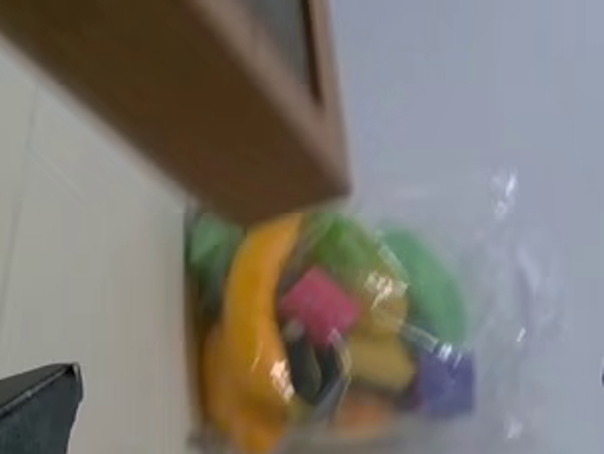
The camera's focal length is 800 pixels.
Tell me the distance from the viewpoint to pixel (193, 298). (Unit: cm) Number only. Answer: 53.9
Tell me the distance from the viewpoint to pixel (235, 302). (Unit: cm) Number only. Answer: 50.4
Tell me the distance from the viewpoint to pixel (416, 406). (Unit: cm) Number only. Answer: 55.6
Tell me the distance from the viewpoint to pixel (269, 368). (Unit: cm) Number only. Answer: 49.6
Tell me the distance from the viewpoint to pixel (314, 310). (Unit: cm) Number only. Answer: 51.5
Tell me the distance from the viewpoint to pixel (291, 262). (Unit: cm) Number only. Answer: 52.6
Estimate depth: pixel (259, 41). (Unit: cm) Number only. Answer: 12.1
